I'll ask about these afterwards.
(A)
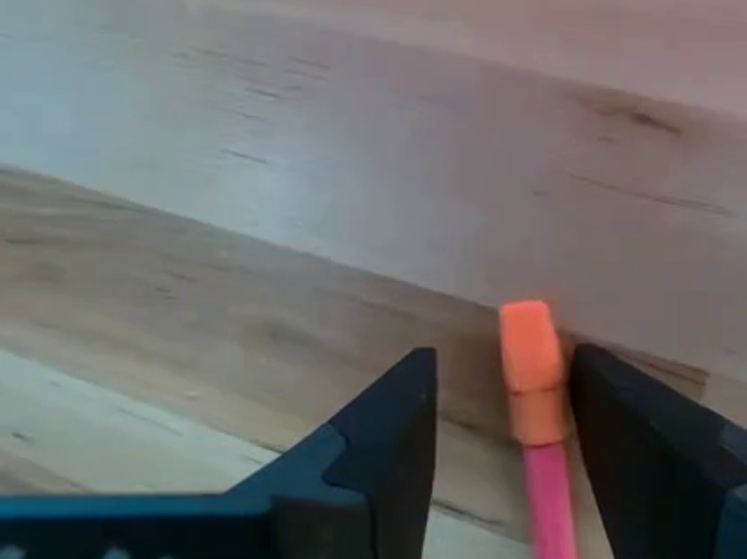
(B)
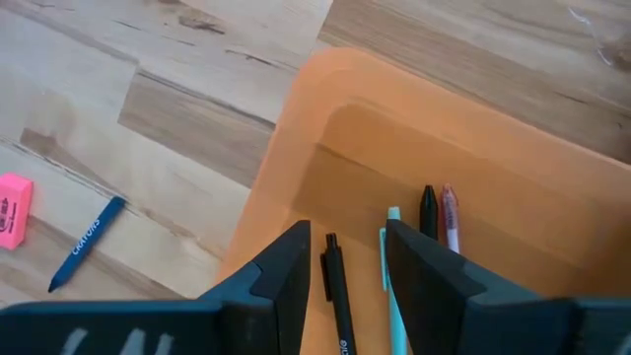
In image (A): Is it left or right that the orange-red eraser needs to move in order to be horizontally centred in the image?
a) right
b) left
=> b
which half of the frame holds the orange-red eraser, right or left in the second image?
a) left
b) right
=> a
